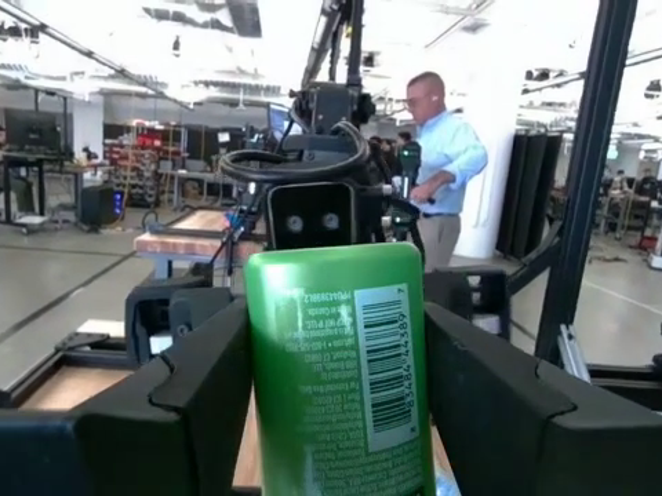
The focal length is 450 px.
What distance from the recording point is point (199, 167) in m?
5.106

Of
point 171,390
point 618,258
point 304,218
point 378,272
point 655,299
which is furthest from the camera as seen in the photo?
point 618,258

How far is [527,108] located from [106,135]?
4.871 meters

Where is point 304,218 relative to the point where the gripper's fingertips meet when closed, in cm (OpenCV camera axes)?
(-1.5, -3.5, 11.2)

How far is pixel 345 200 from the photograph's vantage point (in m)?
0.223

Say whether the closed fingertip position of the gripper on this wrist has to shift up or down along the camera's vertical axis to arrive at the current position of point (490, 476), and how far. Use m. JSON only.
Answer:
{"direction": "down", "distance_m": 0.018}

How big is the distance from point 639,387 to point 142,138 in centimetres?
522.2

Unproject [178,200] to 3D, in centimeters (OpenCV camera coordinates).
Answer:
(-178.4, -55.4, 508.9)

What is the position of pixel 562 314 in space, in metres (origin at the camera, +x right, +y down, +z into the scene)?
(0.339, 0.099, 0.685)

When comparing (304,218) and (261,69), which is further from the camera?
(261,69)

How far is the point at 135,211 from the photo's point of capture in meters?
5.186

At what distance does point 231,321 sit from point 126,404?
3.4 cm

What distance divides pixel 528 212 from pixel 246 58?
140.75 inches

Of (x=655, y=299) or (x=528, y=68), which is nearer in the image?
(x=655, y=299)

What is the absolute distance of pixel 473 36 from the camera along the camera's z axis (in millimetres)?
4906

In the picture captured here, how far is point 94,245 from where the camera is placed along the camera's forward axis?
476.1 centimetres

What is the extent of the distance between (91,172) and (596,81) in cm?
546.4

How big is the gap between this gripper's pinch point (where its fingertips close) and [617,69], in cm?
68.1

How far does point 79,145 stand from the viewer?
5036 millimetres

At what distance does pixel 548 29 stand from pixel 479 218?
2033mm

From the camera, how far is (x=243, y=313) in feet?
0.316

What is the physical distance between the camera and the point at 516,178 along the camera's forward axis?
522.1 cm

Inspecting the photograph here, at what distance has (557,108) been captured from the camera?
5.164 m

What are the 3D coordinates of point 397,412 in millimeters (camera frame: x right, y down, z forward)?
(13, 33, 90)

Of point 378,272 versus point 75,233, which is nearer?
point 378,272

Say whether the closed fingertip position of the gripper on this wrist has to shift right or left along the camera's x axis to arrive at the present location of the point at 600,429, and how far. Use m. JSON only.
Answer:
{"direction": "right", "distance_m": 0.029}

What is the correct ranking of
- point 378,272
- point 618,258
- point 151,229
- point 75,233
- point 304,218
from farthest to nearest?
1. point 618,258
2. point 75,233
3. point 151,229
4. point 304,218
5. point 378,272
